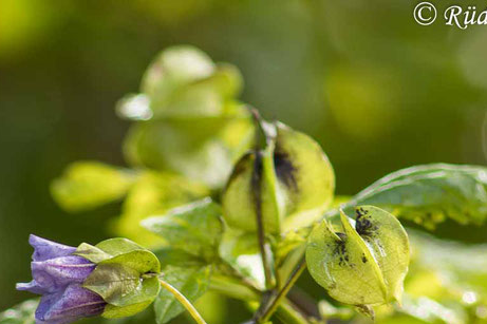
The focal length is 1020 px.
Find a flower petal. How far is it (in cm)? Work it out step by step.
Pixel: (67, 307)
Endpoints: (36, 319), (99, 296)
Apparent size = sqrt((99 - 36)**2 + (319 - 296)**2) = 67 px
Physical size ~ 1.6 cm
Distance = focal length * physical size / apparent size = 1020 * 1.6 / 67 = 24.4 cm
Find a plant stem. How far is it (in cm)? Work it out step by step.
Pixel: (258, 193)
Endpoints: (254, 109), (268, 286)
Apparent size = sqrt((268 - 254)**2 + (286 - 109)**2) = 178 px
Physical size ~ 4.8 cm
Distance = focal length * physical size / apparent size = 1020 * 4.8 / 178 = 27.5 cm
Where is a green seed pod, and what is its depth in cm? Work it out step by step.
Pixel: (281, 185)
Endpoints: (226, 221), (325, 155)
Apparent size = sqrt((325 - 226)**2 + (221 - 155)**2) = 119 px
Physical size ~ 3.3 cm
Distance = focal length * physical size / apparent size = 1020 * 3.3 / 119 = 28.3 cm
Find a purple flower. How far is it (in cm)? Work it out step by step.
Pixel: (60, 285)
Endpoints: (44, 239), (71, 322)
Apparent size = sqrt((71 - 44)**2 + (322 - 239)**2) = 87 px
Physical size ~ 2.0 cm
Distance = focal length * physical size / apparent size = 1020 * 2.0 / 87 = 23.4 cm
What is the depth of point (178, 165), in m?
0.380
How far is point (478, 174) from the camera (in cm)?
29.3
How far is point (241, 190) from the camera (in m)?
0.277
